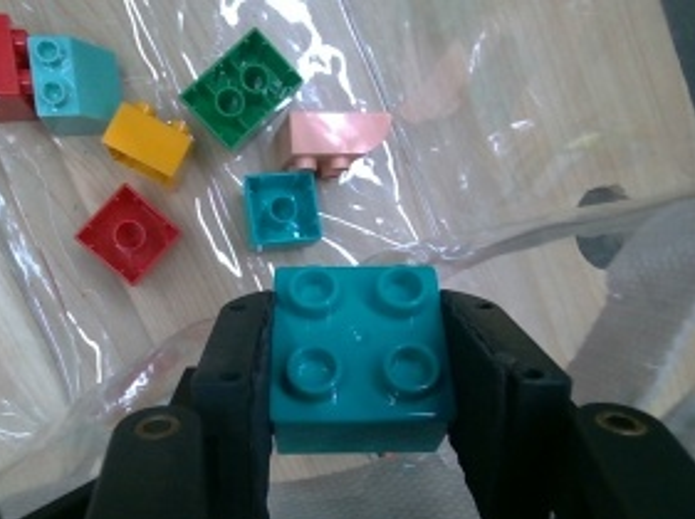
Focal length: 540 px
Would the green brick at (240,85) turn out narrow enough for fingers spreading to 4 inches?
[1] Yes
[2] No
[1]

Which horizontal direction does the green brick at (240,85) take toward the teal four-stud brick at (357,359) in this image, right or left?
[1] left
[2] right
[2]

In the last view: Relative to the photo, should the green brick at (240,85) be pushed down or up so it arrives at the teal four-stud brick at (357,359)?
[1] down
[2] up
[1]

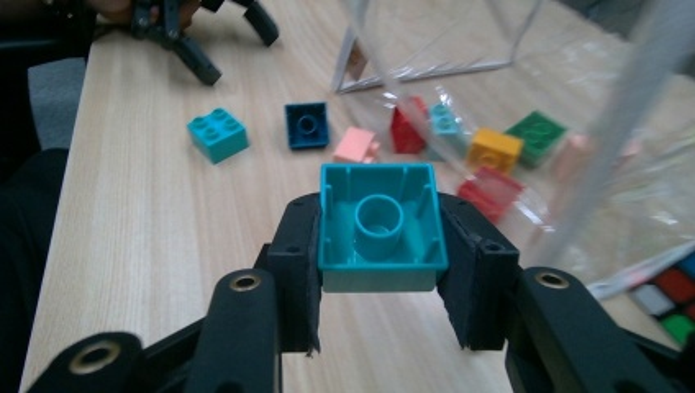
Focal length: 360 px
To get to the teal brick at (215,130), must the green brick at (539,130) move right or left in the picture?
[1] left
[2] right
[1]

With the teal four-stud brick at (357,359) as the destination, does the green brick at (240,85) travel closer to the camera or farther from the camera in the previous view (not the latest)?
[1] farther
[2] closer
[2]

